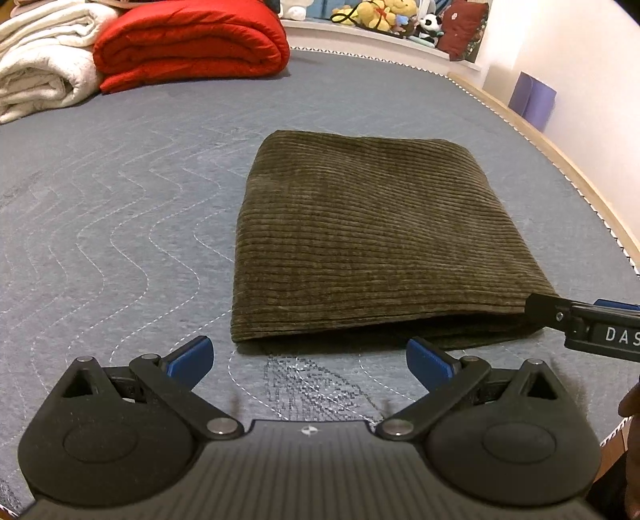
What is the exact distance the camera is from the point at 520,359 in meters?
0.225

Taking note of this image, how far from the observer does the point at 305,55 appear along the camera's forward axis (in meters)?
0.986

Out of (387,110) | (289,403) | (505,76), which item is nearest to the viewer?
(289,403)

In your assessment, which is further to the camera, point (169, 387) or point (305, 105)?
point (305, 105)

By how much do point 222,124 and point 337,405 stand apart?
461 mm

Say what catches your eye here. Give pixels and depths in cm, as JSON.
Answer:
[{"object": "red blanket", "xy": [192, 40], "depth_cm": 60.1}]

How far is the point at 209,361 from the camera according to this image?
0.421ft

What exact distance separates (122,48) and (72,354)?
90.4 cm

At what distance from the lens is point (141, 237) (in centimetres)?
26.3

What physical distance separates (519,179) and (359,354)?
0.550m

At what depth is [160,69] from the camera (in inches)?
24.40

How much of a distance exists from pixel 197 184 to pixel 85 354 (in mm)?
231

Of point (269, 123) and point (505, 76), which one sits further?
point (505, 76)

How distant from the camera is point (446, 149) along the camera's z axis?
31.1 centimetres

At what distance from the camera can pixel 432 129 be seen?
0.569 metres

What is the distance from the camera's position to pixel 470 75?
3.818 feet

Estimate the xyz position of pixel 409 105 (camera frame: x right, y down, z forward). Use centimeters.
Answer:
(24.6, -42.6, 66.6)

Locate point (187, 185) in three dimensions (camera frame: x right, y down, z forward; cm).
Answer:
(-15.3, -10.1, 32.5)
